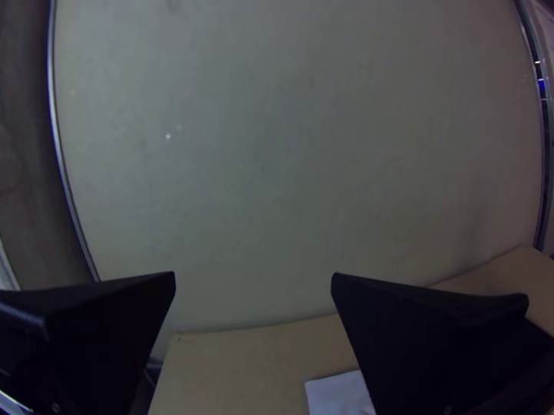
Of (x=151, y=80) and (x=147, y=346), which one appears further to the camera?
(x=151, y=80)

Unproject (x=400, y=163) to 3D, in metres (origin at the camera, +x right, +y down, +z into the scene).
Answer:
(0.282, -0.100, 0.554)

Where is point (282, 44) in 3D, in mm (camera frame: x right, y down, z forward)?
(19, -340, 478)

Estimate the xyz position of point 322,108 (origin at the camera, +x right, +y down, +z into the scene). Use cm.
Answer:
(9.5, -20.2, 51.6)

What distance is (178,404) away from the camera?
38.3 centimetres

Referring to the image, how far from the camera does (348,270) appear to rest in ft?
1.976

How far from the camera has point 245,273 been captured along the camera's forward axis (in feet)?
1.903

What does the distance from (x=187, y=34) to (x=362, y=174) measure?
479 mm

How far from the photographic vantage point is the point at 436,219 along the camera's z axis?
59.3 centimetres

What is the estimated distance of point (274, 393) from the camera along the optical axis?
41.1 cm

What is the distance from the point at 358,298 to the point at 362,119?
51.7 centimetres

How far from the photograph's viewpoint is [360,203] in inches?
22.33

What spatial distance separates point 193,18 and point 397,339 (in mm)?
615

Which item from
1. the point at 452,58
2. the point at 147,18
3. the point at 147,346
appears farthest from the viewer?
the point at 452,58

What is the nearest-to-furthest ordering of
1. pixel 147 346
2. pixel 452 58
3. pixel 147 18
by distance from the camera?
pixel 147 346 → pixel 147 18 → pixel 452 58

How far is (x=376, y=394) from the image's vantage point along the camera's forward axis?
66 mm

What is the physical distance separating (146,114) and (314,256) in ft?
1.558

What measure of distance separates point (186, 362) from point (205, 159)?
1.490ft

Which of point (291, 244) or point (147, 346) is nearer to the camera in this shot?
point (147, 346)

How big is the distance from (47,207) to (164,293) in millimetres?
580

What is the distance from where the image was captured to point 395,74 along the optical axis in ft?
1.668

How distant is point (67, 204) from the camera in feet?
1.603
